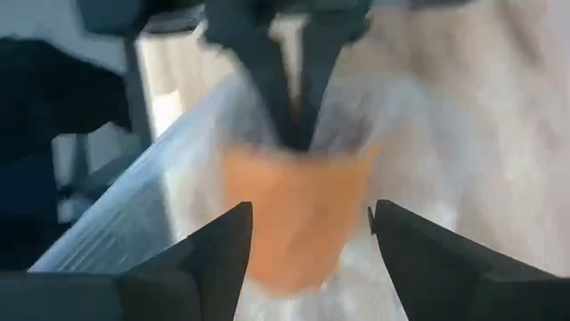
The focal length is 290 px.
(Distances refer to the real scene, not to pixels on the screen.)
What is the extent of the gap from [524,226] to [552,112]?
7.8cm

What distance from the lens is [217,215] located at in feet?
0.823

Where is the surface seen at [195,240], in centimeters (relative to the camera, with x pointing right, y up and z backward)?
(-2.2, -1.9, -7.2)

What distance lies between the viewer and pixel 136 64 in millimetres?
280

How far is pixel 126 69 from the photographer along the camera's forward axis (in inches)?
11.14

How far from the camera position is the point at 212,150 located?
0.254m

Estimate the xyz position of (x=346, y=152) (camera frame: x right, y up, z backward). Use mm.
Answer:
(47, 8, -224)

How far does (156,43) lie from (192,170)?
0.425 ft

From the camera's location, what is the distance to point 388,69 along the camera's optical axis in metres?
0.218

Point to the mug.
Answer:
(294,214)

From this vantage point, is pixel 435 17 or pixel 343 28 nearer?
pixel 343 28

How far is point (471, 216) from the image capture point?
0.654 ft

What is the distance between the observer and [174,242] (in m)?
0.262

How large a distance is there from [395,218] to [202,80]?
0.222m

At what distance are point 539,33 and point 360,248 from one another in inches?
7.54

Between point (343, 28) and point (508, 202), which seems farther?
point (508, 202)

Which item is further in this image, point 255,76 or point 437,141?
point 437,141

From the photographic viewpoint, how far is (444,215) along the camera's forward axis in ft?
0.669
